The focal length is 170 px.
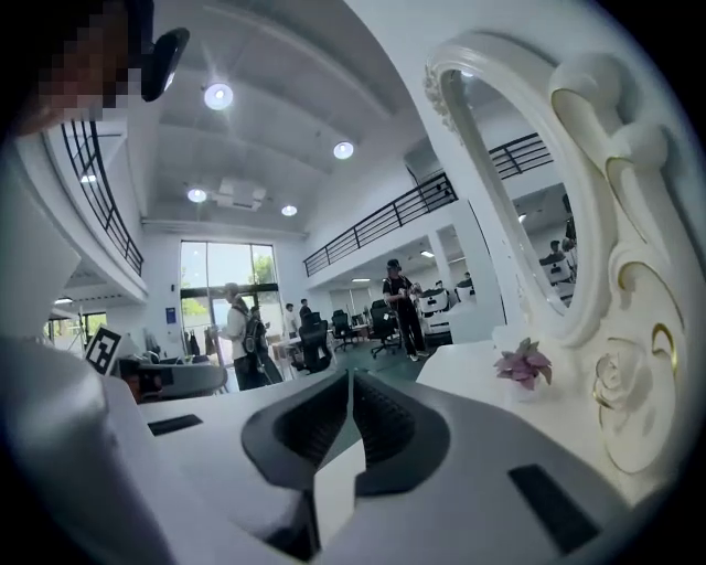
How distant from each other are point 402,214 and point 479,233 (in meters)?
3.066

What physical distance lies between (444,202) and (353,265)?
307.1 centimetres

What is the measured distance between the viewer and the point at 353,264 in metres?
5.112

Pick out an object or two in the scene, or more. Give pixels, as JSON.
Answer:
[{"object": "flower", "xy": [526, 362]}, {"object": "moulded rose", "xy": [618, 381]}]

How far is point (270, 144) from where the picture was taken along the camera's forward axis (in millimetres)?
3379

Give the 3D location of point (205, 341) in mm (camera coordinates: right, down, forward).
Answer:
(-3978, 1480, 3445)

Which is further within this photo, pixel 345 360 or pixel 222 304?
pixel 222 304

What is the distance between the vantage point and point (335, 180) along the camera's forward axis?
517.6cm

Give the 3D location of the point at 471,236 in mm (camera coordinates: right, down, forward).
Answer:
(1232, -522, 1483)

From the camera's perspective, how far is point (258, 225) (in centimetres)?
523.8

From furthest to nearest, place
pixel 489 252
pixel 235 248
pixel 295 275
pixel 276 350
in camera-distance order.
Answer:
pixel 295 275
pixel 235 248
pixel 276 350
pixel 489 252

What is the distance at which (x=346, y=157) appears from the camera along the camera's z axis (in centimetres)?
376.4

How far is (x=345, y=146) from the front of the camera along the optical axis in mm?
3452

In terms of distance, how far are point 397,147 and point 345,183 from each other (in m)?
1.996

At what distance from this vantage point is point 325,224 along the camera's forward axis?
19.038 ft

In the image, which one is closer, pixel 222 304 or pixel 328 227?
pixel 222 304

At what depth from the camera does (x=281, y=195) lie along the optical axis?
17.107 ft

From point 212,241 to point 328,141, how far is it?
4776 mm
